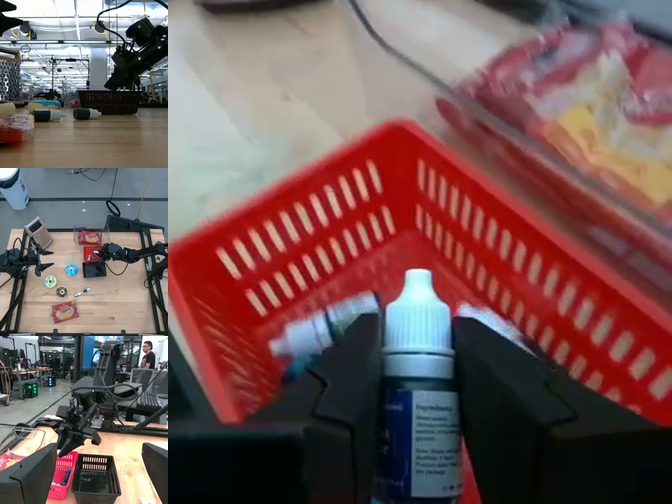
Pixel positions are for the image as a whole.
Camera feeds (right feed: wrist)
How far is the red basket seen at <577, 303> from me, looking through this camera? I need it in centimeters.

15.2

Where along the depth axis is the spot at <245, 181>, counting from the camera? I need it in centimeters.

25.9

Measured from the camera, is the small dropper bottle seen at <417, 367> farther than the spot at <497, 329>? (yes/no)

no

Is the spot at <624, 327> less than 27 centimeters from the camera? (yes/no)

yes

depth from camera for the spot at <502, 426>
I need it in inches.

2.9

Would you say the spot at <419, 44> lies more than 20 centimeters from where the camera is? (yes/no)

yes

